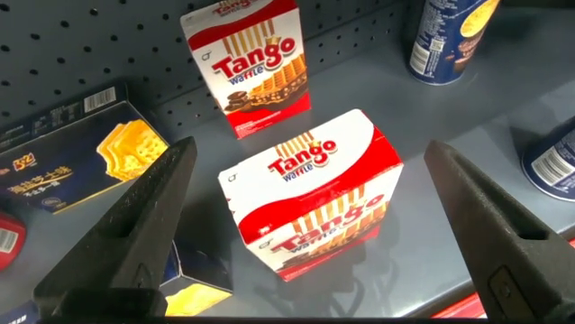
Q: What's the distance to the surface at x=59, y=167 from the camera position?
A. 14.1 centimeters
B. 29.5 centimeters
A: B. 29.5 centimeters
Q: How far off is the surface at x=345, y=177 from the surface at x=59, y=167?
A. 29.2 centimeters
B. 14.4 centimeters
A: A. 29.2 centimeters
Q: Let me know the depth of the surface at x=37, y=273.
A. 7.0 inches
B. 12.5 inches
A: B. 12.5 inches
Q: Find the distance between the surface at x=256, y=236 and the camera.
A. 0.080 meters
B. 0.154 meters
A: B. 0.154 meters
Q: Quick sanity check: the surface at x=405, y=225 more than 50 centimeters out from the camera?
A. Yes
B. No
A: B. No
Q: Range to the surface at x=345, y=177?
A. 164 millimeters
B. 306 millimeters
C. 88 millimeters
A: A. 164 millimeters
